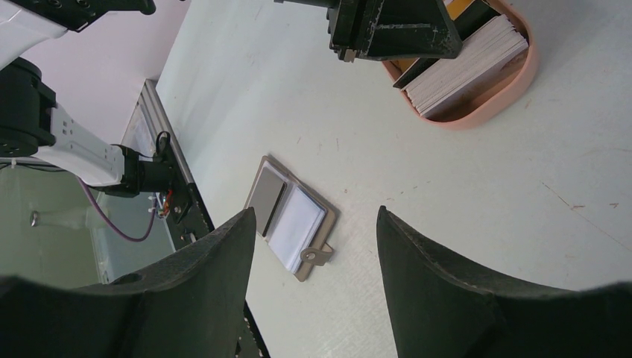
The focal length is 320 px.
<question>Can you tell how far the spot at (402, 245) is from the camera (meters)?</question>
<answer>~0.104 m.</answer>
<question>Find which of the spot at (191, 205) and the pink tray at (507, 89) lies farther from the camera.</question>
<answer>The spot at (191, 205).</answer>
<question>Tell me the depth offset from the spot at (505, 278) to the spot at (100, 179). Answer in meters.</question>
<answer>~0.438 m.</answer>
